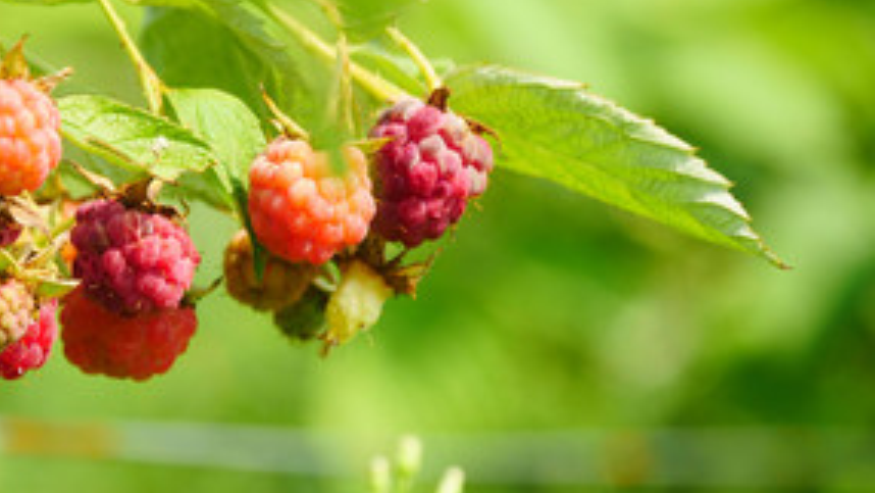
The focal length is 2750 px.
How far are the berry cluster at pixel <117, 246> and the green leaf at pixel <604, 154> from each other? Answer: 6.6 cm
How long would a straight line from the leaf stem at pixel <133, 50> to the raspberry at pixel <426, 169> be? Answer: 4.4 cm
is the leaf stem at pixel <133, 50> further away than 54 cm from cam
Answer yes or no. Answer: no
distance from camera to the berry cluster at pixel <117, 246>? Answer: 36.1 cm
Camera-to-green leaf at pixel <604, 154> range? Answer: 36.6 cm
